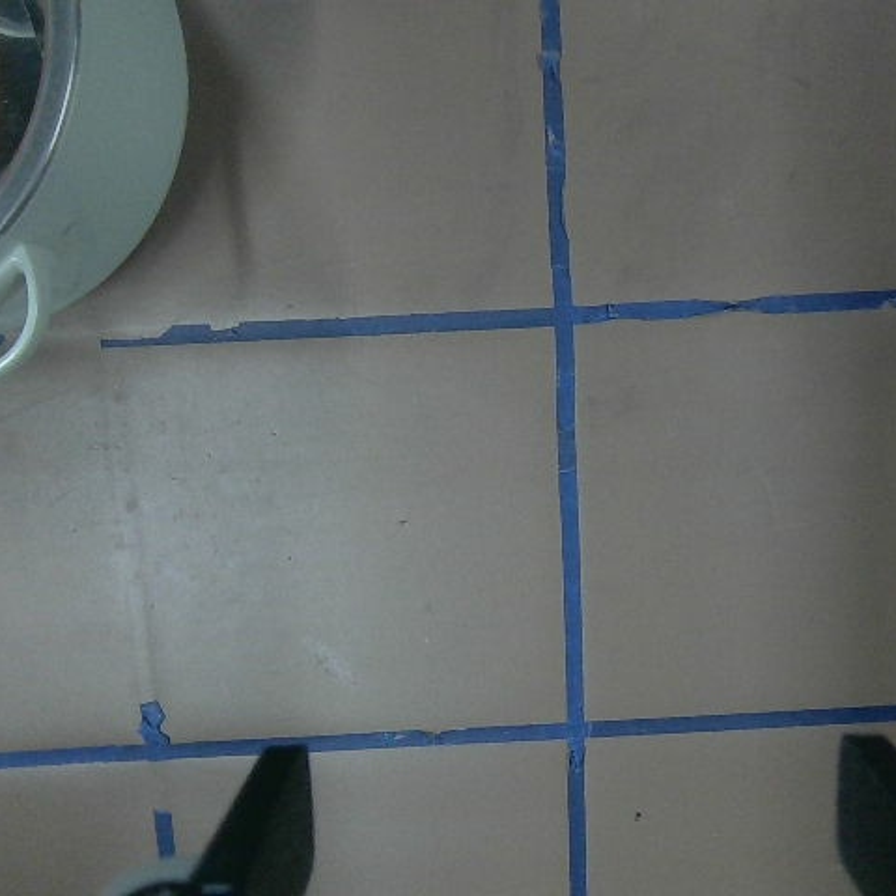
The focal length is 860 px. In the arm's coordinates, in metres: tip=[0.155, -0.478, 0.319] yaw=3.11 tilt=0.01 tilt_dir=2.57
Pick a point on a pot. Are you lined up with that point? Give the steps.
Pot: at (107, 170)
Spot straight below the gripper: (524, 495)
Offset right in the picture ≈ -0.176 m
Offset up in the picture ≈ 0.157 m
Picture right, in the arm's axes = (cos(yaw), sin(yaw)) = (cos(3.11), sin(3.11)) = (-1.000, 0.032)
Picture up, in the arm's axes = (-sin(yaw), cos(yaw)) = (-0.032, -1.000)
Move = offset right * picture right + offset up * picture up = -0.176 * (-1.000, 0.032) + 0.157 * (-0.032, -1.000) = (0.171, -0.163) m
Target = tip + move = (0.155, -0.478) + (0.171, -0.163) = (0.326, -0.641) m
Distance to move = sqrt(0.171^2 + (-0.163)^2) = 0.236 m
Lined up (within 0.02 m)? 0.236 >= 0.02, so no
